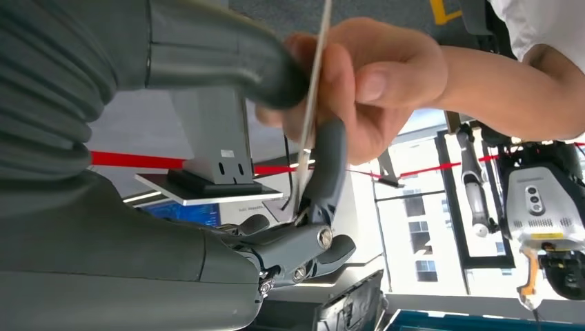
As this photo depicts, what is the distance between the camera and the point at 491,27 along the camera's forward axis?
81.2cm

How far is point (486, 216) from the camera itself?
1591mm

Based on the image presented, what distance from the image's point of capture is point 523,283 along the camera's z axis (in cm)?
141.1
